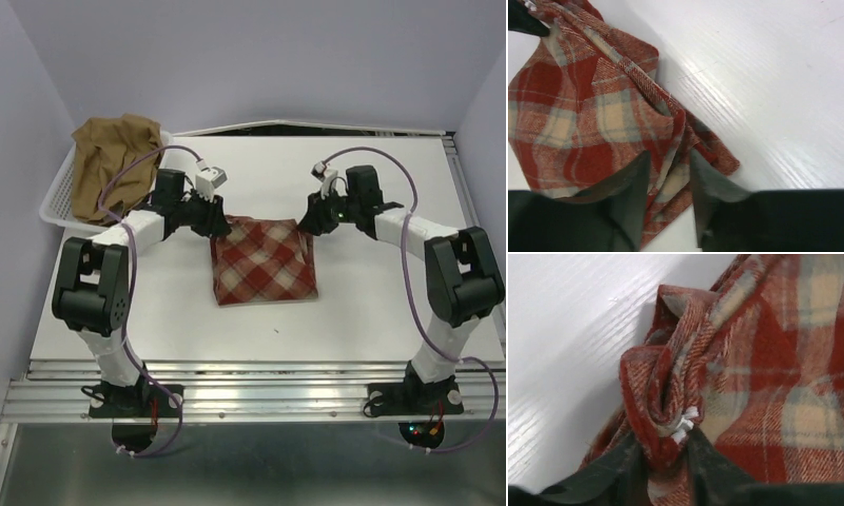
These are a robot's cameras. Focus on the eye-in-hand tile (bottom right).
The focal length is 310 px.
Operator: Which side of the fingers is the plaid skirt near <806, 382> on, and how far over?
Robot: Right 8.6 cm.
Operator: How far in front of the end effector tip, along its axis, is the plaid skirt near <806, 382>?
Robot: 4.9 cm.
